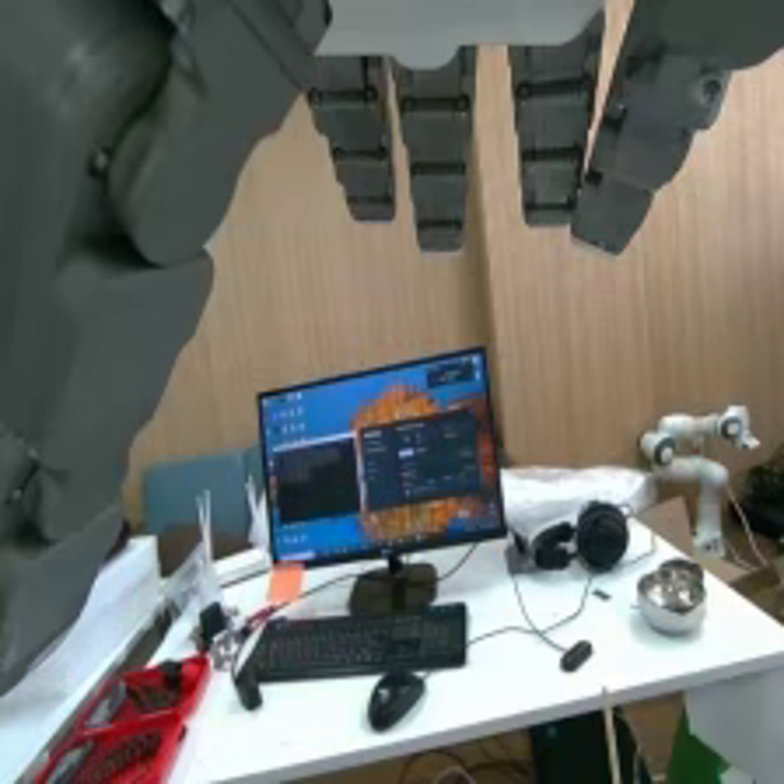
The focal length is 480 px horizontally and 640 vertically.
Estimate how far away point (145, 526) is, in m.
2.651
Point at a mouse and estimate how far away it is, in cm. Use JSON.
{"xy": [393, 694], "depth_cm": 77.0}
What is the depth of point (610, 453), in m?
2.645
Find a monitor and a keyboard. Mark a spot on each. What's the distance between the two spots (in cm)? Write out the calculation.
Monitor: at (390, 463), depth ≈ 110.5 cm
Keyboard: at (432, 638), depth ≈ 91.7 cm
Difference in the image plane ≈ 24.6 cm
Depth difference = 110.5 − 91.7 = 18.8 cm
Straight-line distance = √(difference in the image plane² + depth difference²) = √(24.6² + 18.8²) = 31.0 cm
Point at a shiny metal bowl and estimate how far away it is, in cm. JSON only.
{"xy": [670, 596], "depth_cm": 83.5}
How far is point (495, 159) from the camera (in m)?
2.522
